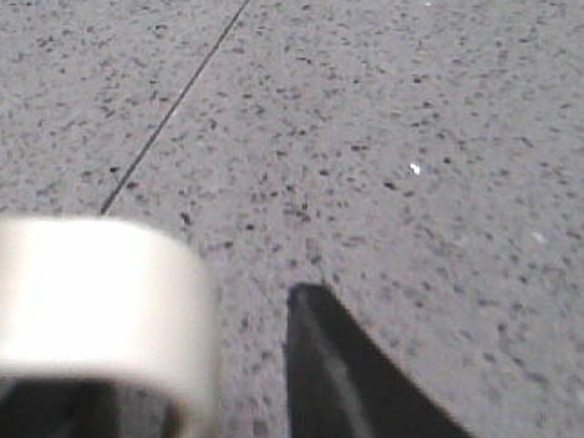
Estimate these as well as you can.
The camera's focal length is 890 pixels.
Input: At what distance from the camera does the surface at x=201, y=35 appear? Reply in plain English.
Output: The range from the camera to the surface at x=201, y=35 is 0.249 m.
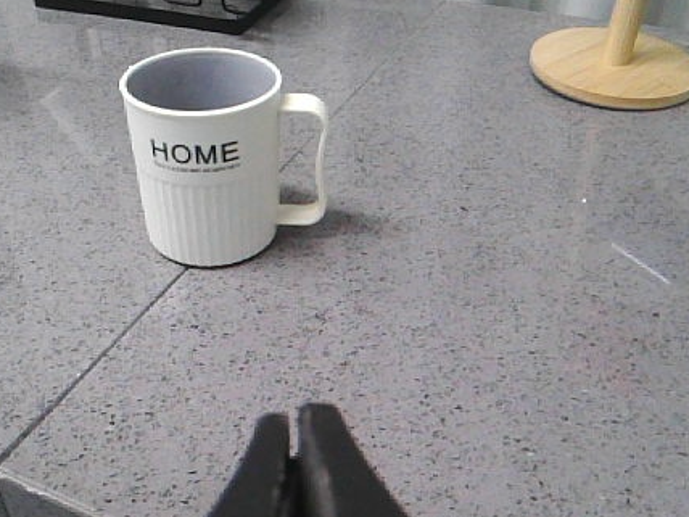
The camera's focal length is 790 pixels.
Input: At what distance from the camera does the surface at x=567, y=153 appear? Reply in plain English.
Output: The range from the camera to the surface at x=567, y=153 is 0.545 m.
